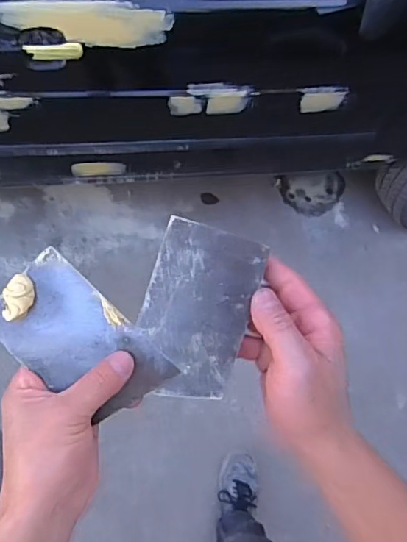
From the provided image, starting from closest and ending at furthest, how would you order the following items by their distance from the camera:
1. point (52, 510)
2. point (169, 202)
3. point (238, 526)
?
point (52, 510), point (238, 526), point (169, 202)

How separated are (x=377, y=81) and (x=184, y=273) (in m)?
1.060

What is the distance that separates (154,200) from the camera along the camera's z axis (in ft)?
5.955

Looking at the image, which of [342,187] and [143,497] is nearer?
[143,497]

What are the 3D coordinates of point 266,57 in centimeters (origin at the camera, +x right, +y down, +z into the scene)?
(14.7, -50.9, 121.0)

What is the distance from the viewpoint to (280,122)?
125.4cm

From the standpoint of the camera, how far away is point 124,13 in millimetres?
980

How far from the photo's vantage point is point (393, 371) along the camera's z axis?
62.03 inches

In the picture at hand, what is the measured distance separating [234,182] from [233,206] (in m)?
0.097

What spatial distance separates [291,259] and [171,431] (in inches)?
29.70

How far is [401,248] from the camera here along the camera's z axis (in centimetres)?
183.0

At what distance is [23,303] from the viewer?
32.6cm

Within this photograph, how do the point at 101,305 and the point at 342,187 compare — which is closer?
the point at 101,305

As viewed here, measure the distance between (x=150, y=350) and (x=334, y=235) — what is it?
1600 mm

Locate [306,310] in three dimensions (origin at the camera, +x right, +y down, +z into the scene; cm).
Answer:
(6.7, 2.6, 33.5)

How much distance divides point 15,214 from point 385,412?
4.462ft

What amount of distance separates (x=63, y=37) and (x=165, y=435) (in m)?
1.043

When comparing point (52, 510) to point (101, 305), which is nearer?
point (52, 510)

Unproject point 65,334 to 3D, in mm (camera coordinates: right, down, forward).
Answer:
(-95, 44, 336)

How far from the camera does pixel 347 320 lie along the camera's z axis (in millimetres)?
1677

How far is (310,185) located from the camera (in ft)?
6.244

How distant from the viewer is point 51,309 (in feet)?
1.102

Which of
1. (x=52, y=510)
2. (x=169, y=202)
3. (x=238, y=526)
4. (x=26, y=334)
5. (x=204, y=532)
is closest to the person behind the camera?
(x=52, y=510)
